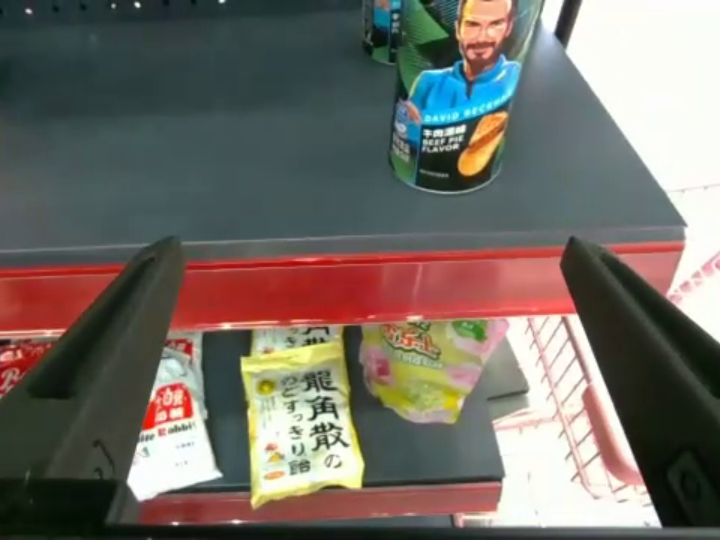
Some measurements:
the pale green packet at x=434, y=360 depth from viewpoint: 57.8 cm
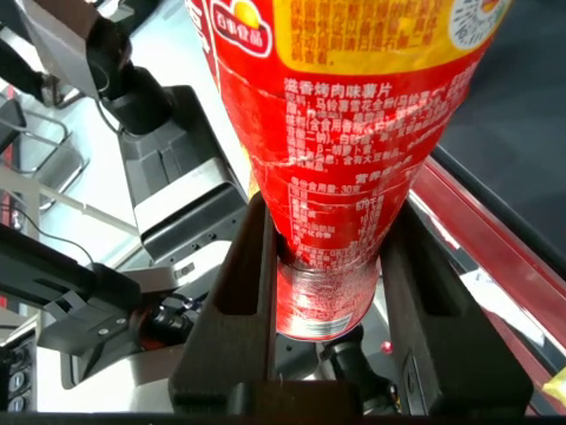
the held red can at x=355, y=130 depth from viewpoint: 5.9 cm
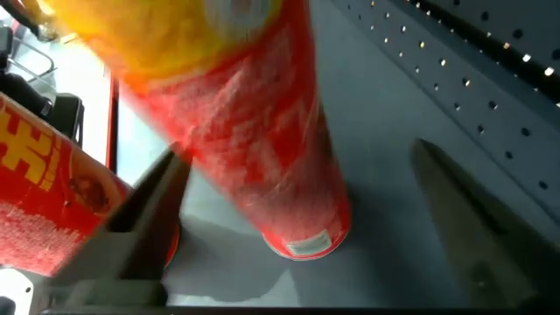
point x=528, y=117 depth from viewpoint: 15.9 cm
